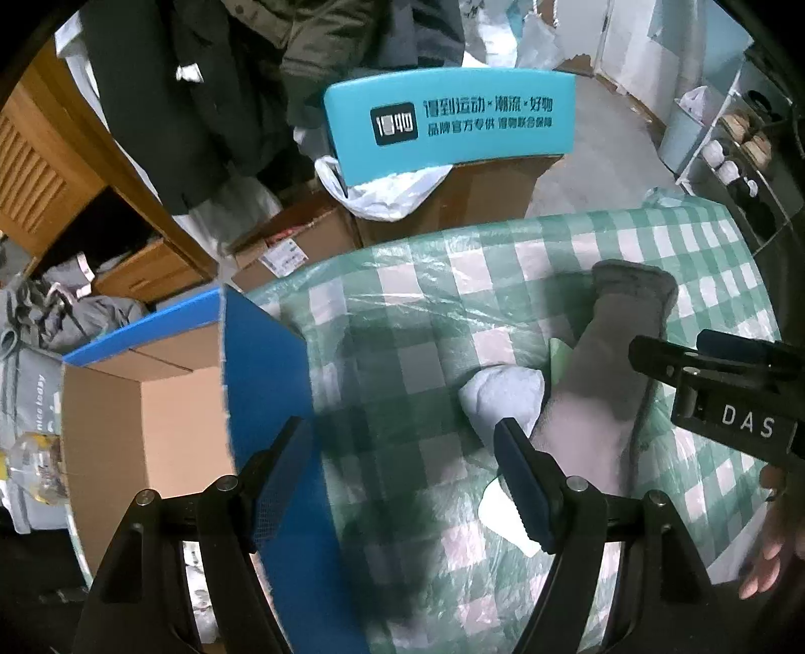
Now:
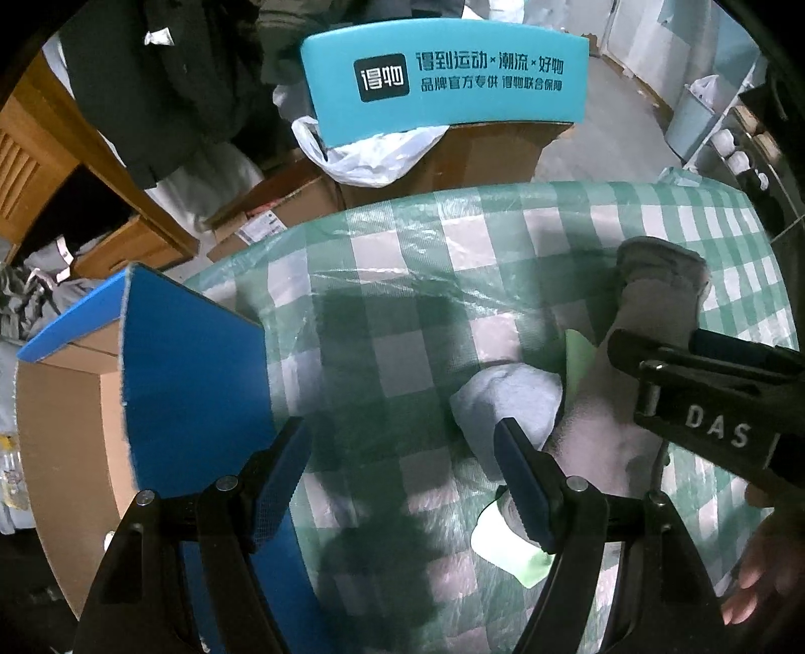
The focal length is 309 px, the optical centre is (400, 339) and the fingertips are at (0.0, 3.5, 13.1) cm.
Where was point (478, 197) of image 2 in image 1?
[478, 234]
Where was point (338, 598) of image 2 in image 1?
[366, 569]
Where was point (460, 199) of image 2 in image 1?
[463, 237]
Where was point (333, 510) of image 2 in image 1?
[365, 486]
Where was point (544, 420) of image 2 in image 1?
[530, 404]
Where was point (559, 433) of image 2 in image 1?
[544, 419]
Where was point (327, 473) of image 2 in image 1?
[362, 454]
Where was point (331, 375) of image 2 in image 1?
[364, 377]
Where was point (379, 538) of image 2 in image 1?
[402, 511]
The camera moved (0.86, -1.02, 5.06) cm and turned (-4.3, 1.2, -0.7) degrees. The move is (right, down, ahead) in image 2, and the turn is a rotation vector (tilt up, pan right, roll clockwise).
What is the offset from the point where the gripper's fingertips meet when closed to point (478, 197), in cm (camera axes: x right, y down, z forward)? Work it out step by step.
Same point in image 1: (478, 234)
Lens distortion: too large to triangulate
Depth by eye ≈ 19.2 cm
Right of the camera ≈ 5.4 cm
Down from the camera ≈ -9.8 cm
From the fingertips = (right, down, depth) − fingertips = (5.4, -9.8, 19.2) − (0.0, 3.5, 13.1) = (5.4, -13.3, 6.1) cm
Would the fingertips close on that exact spot? no
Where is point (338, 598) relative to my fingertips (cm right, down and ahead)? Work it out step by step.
Same point in image 1: (366, 569)
Lens distortion: too large to triangulate
Depth by eye ≈ 14.3 cm
Right of the camera ≈ -4.0 cm
Down from the camera ≈ 16.7 cm
From the fingertips = (right, down, depth) − fingertips = (-4.0, 16.7, 14.3) − (0.0, 3.5, 13.1) = (-4.0, 13.2, 1.2) cm
Would the fingertips close on that exact spot? no
